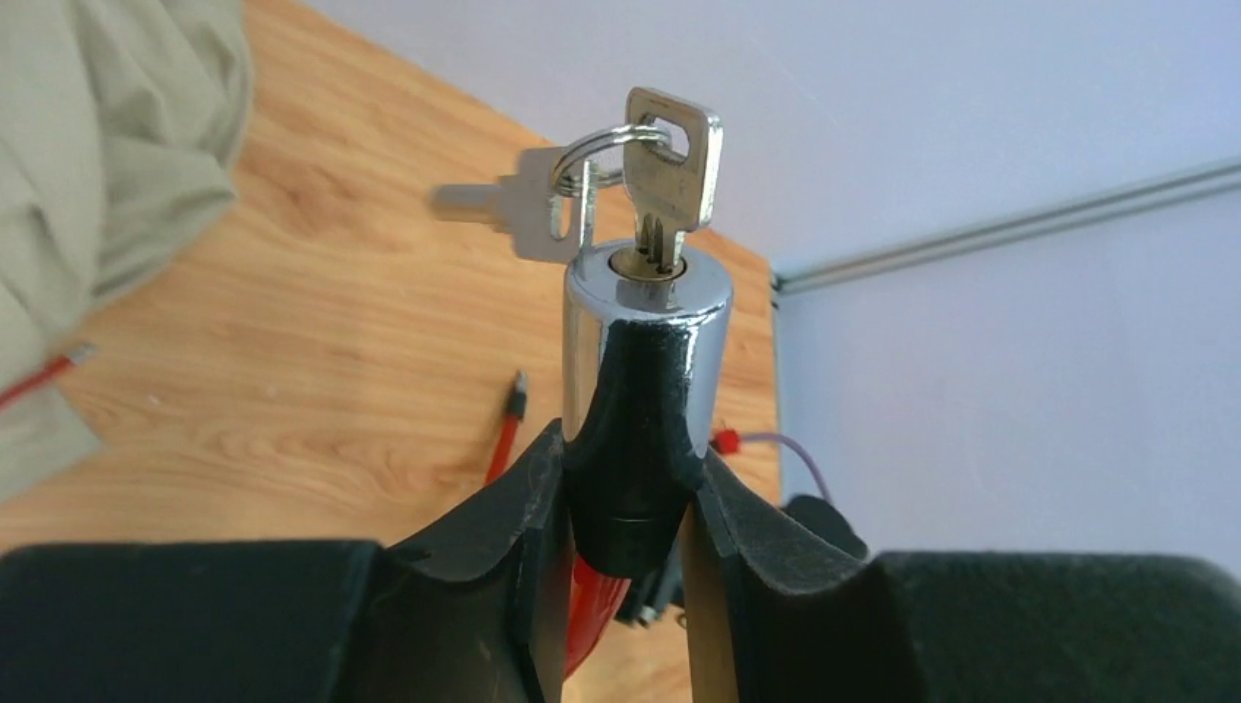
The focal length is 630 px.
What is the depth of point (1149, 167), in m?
0.71
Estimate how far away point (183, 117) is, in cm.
36.7
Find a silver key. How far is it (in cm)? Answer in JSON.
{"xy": [669, 179], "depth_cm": 9.4}
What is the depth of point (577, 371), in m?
0.10
